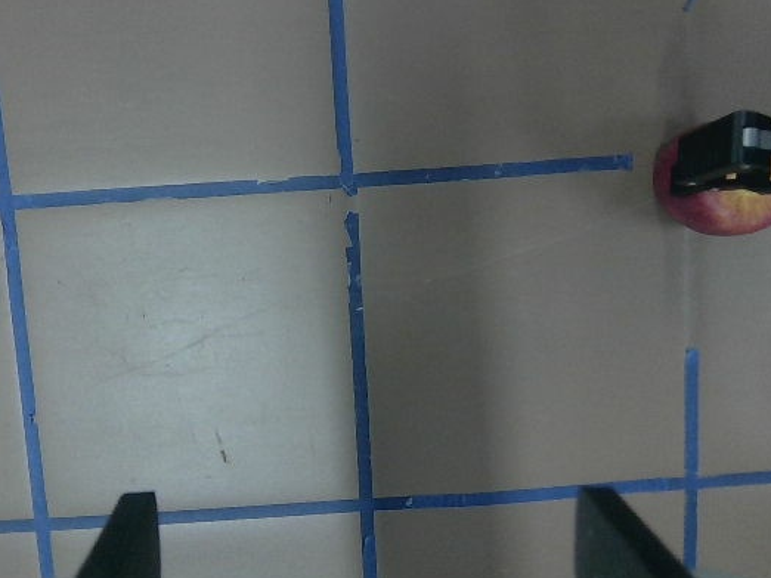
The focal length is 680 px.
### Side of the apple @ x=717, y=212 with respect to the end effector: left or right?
From what I can see, right.

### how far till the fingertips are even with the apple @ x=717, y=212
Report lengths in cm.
Estimated 26.9 cm.

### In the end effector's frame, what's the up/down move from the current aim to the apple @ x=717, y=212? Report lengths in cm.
5.6 cm up in the wrist view.

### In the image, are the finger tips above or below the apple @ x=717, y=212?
In the image, the finger tips are below the apple @ x=717, y=212.

